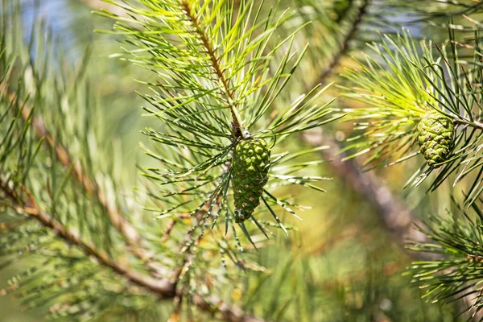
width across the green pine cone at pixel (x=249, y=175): 2.1 centimeters
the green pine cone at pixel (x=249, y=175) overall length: 4.9 centimeters
